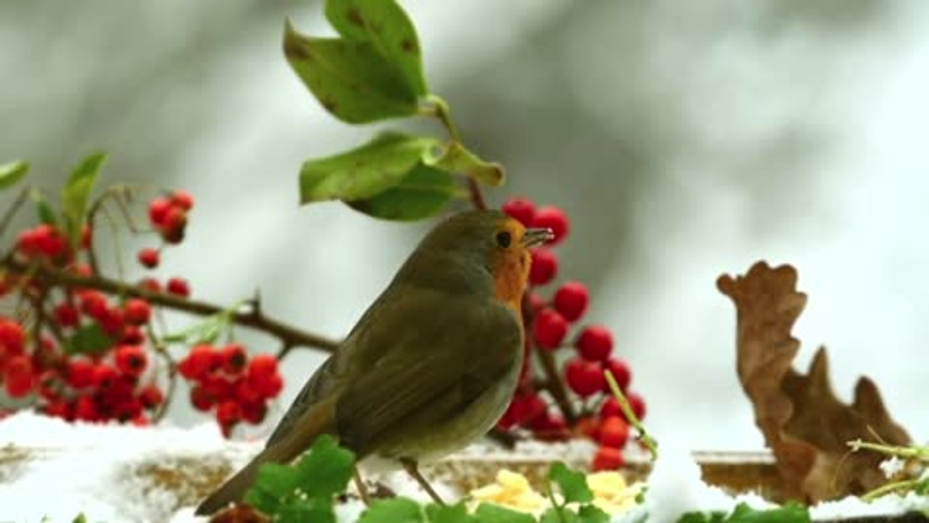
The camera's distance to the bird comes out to 27.7 inches.
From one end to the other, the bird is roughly 4.7 inches.
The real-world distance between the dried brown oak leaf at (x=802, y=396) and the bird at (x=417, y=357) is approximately 6.2 inches.
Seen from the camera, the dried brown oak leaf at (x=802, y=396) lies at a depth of 31.8 inches.
